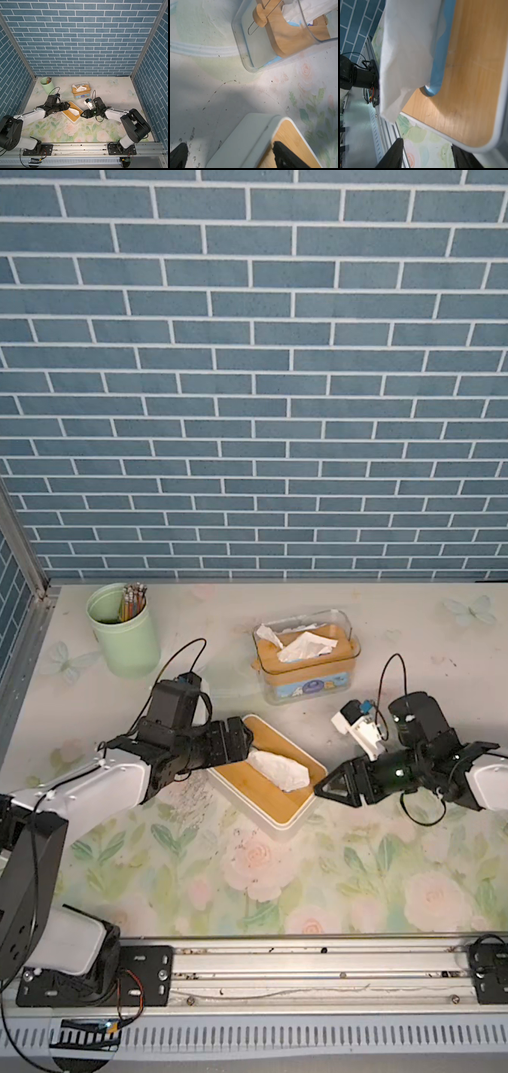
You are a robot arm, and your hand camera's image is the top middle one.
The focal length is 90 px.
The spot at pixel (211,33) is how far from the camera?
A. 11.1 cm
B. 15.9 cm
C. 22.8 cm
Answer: B
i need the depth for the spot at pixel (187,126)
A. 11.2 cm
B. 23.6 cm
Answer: A
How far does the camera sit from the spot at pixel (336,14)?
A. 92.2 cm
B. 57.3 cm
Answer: B
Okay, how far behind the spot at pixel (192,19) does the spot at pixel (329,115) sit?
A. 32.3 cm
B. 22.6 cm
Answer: B
